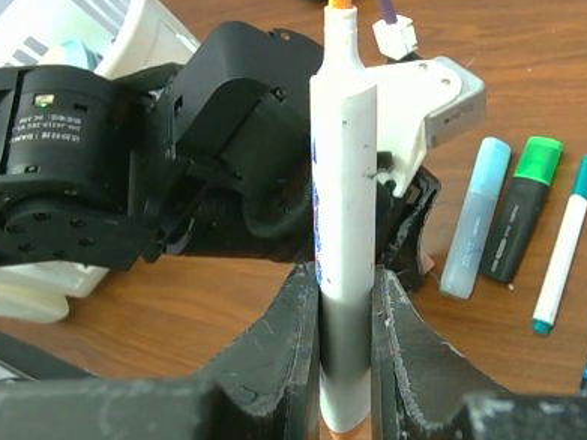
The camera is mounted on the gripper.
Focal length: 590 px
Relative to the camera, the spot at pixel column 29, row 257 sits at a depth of 26.1 centimetres.
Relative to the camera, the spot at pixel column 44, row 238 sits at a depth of 25.0 centimetres.
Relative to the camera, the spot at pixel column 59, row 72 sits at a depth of 26.0 centimetres.
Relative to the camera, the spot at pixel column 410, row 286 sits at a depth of 41.4 centimetres.
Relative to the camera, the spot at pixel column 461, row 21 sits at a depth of 50.3 centimetres.
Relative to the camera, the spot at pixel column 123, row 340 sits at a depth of 61.2 centimetres.
